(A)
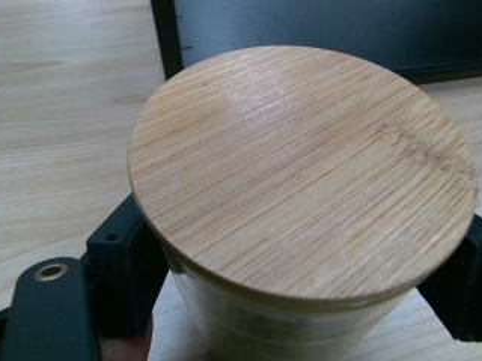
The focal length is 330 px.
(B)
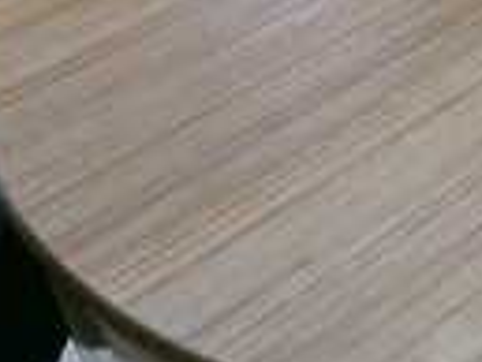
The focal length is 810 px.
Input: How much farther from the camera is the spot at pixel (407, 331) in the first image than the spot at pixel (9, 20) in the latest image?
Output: 5.5 cm
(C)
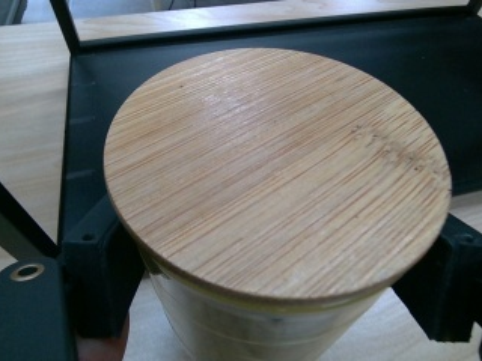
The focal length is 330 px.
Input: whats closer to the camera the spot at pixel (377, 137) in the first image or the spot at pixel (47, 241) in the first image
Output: the spot at pixel (377, 137) in the first image
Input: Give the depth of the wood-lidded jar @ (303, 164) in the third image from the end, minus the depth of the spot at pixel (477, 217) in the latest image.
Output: -13.6 cm
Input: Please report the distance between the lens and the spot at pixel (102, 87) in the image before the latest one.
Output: 6.3 cm
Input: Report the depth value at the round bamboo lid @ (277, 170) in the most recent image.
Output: 6.4 cm
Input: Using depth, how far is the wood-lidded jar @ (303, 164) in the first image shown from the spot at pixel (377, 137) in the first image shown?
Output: 1.8 cm
